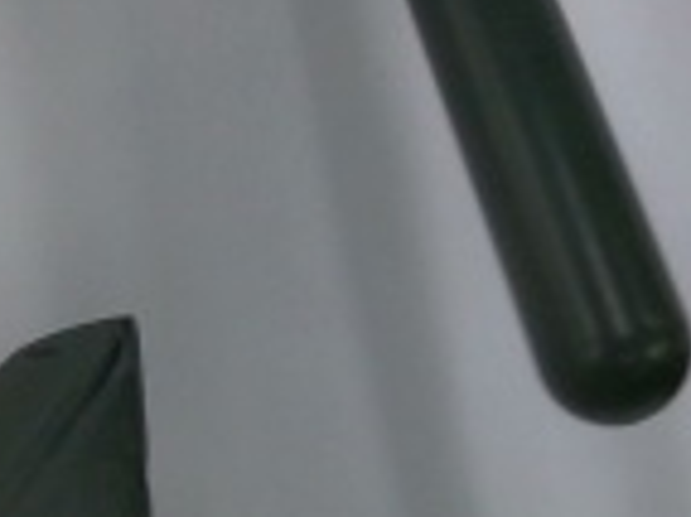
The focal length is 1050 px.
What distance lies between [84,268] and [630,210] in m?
0.126

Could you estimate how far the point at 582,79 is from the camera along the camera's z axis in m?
0.083

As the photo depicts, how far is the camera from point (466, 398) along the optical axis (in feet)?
0.554

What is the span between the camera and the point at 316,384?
174mm

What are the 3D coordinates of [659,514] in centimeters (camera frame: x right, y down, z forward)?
(4.9, 4.0, 16.1)

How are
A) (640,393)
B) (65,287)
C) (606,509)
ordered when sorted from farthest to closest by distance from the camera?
(65,287) → (606,509) → (640,393)

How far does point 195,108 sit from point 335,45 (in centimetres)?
2.6

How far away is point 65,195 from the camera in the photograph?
187mm

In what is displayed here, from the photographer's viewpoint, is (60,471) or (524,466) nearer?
(60,471)

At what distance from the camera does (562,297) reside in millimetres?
76

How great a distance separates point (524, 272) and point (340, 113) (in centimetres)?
10.4

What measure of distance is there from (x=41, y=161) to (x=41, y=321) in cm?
2.8

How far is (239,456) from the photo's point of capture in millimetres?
175

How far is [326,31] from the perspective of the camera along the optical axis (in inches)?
7.12

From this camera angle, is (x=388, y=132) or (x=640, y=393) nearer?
(x=640, y=393)

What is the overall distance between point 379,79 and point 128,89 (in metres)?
0.044

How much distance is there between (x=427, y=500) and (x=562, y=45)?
0.102m

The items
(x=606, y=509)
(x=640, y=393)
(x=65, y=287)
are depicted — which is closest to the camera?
(x=640, y=393)

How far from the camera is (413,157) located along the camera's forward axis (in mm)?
175

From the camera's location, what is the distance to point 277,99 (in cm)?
18.1

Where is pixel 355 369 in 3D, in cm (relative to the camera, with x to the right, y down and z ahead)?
(0.2, 1.8, 17.3)

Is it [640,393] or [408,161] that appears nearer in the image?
[640,393]

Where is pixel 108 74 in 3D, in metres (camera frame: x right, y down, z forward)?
(-0.041, -0.032, 0.188)
